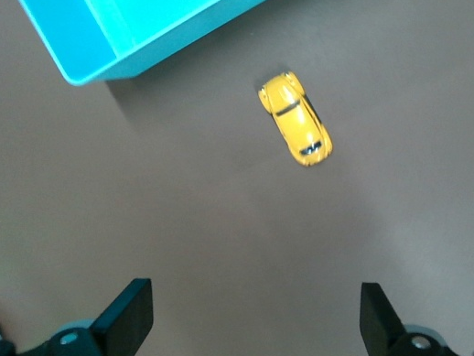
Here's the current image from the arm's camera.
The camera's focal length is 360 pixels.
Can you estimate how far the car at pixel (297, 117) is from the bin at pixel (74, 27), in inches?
9.8 inches
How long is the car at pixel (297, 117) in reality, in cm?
10.7 centimeters
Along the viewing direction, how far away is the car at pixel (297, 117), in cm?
38.0 centimeters
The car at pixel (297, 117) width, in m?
0.044 meters
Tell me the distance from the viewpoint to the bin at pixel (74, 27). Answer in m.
0.364 meters
